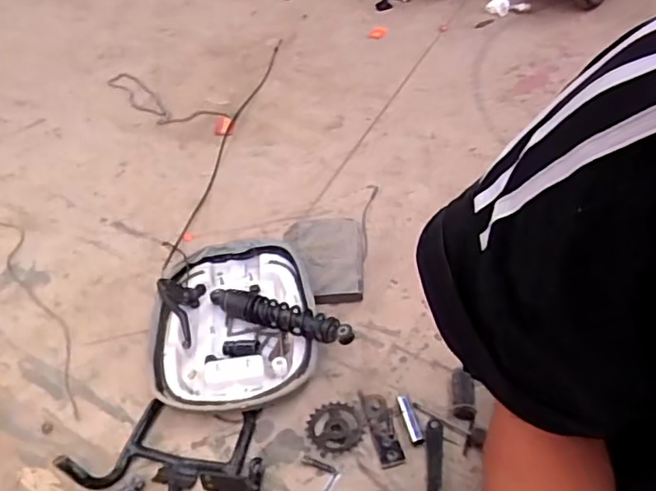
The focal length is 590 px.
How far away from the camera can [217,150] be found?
1.440 meters

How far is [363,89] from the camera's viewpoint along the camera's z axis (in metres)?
1.619

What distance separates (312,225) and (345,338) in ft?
1.093

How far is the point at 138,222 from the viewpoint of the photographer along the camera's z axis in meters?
1.233

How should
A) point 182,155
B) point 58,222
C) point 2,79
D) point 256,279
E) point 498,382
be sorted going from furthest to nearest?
1. point 2,79
2. point 182,155
3. point 58,222
4. point 256,279
5. point 498,382

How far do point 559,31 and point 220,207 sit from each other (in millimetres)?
1248

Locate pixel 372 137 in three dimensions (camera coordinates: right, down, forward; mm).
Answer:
(108, -260, 1434)

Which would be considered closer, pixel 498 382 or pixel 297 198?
pixel 498 382

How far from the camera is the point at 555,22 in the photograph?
187.5cm

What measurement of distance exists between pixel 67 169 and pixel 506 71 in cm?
116.0

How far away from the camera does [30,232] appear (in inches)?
48.28

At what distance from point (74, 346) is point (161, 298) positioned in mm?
186

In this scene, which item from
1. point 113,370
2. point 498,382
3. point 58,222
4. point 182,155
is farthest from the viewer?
point 182,155

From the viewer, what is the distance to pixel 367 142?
1419mm

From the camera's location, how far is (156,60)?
1796 mm

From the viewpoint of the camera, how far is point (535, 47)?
5.639 feet

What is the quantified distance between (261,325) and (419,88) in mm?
895

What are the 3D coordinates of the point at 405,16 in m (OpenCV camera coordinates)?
(0.254, -0.756, 1.957)

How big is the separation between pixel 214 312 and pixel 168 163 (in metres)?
0.544

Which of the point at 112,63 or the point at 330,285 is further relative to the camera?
the point at 112,63

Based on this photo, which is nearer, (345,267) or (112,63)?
(345,267)

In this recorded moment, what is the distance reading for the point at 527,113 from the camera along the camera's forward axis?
4.893 feet

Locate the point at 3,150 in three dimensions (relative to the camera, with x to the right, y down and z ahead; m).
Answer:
(-0.796, -0.234, 1.459)
